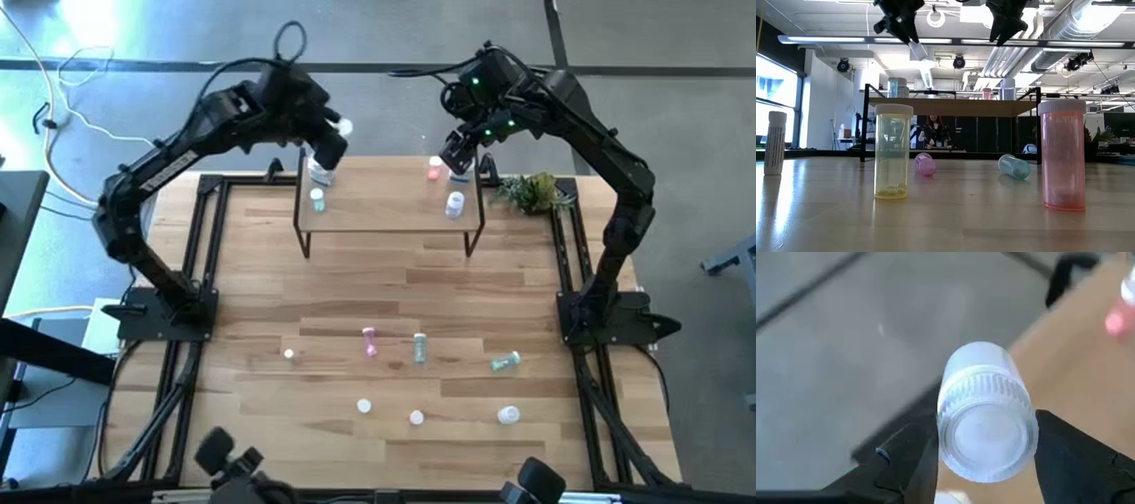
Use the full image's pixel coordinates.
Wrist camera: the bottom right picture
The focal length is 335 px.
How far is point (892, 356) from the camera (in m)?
1.469
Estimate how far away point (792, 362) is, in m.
1.498
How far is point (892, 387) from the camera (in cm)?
140.2
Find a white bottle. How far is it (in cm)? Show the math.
Position in the image: (983, 411)
Endpoints: (936, 415), (1031, 408)
Size in the image = √((1031 − 936)² + (415 − 408)²) = 95 px
Actual size ≈ 2.9 cm
Depth = focal length × actual size ÷ size in the image = 335 × 2.9 ÷ 95 = 10.2 cm
